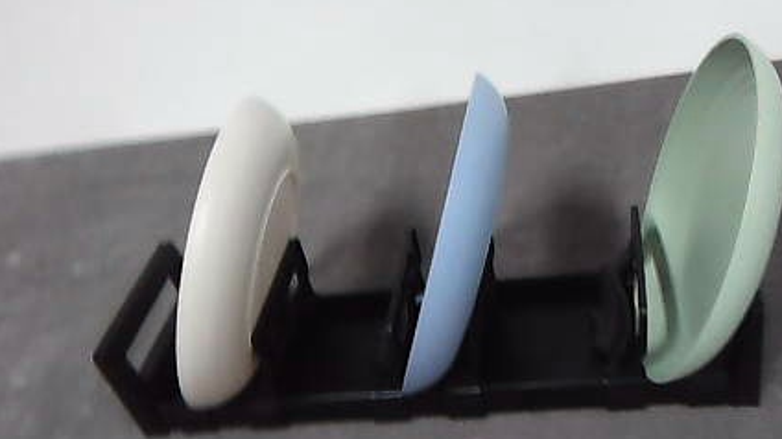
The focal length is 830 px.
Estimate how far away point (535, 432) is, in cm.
51.1
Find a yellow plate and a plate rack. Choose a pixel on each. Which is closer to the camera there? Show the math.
Yellow plate: at (236, 272), depth ≈ 45.7 cm
Plate rack: at (353, 384), depth ≈ 56.1 cm
Comparison: 45.7 < 56.1
Closer to the camera: yellow plate
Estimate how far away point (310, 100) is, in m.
0.84
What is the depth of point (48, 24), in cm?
80.9
